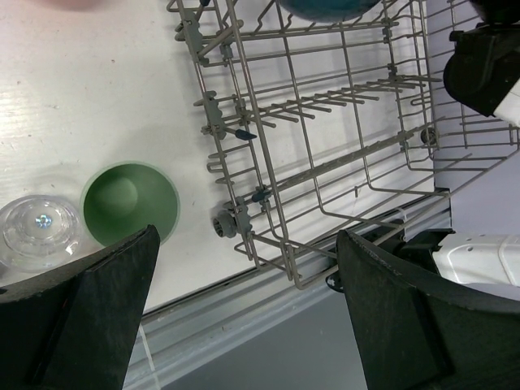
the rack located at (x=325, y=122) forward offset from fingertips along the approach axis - 13 in
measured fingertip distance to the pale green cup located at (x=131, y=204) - 10 in
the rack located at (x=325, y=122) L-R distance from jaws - Right by 4 in
